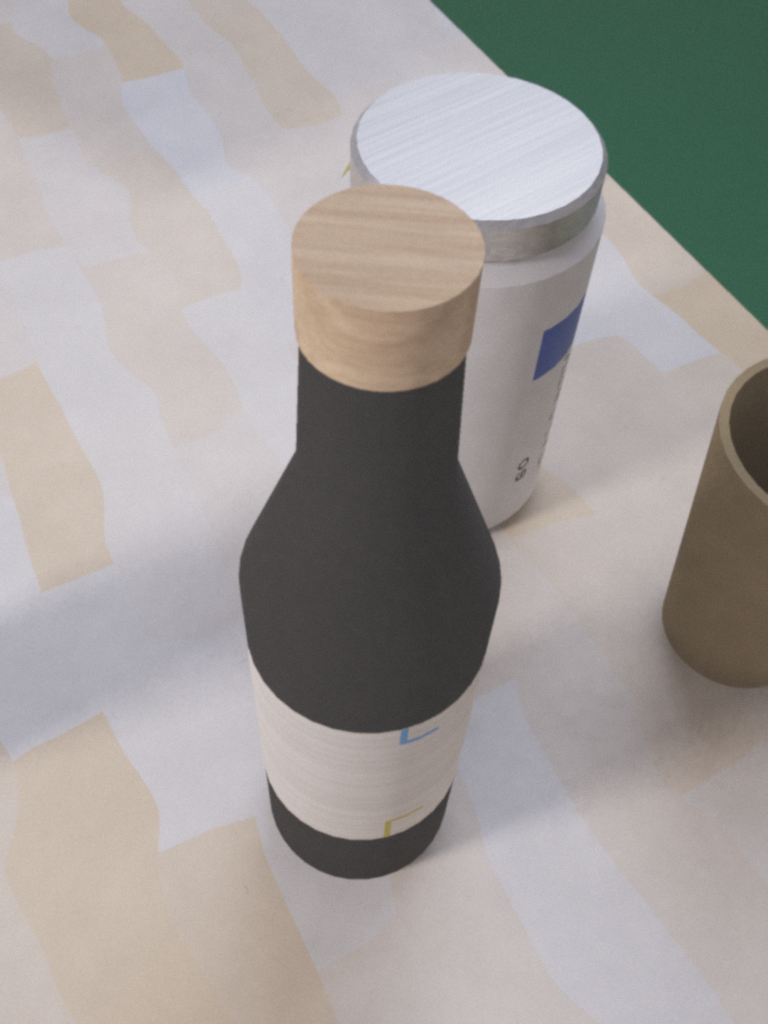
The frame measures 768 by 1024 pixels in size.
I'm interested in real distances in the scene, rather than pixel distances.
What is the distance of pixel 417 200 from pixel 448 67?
492 mm

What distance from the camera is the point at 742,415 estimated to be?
329 millimetres

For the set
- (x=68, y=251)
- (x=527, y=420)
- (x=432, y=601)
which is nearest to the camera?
(x=432, y=601)

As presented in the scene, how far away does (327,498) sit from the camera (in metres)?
0.189

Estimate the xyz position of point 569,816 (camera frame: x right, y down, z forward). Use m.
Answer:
(0.062, 0.102, 0.342)

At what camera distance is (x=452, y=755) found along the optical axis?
0.901ft

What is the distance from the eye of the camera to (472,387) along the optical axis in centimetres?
33.0

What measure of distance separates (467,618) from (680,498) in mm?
234

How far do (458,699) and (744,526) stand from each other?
4.50 inches

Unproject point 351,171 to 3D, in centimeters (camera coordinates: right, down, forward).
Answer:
(-1.0, -10.2, 30.5)

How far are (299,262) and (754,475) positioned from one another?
0.826ft

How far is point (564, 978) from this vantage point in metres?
0.312

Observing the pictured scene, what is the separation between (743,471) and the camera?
0.292 meters

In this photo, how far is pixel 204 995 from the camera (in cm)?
30.5

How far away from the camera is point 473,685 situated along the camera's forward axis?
246 millimetres

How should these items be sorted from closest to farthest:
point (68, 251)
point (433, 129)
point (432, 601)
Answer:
point (432, 601) < point (433, 129) < point (68, 251)

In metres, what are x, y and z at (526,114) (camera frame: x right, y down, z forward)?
(0.044, -0.122, 0.313)

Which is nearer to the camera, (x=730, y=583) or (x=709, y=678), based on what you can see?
(x=730, y=583)

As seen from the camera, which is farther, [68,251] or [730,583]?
[68,251]

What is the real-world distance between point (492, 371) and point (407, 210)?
166 millimetres

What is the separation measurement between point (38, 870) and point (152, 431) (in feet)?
0.603

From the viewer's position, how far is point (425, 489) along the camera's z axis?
186mm

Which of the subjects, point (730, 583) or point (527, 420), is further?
point (527, 420)
